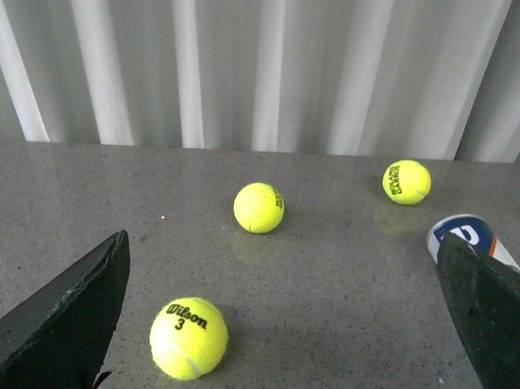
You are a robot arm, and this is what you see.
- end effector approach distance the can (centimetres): 22
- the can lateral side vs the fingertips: right
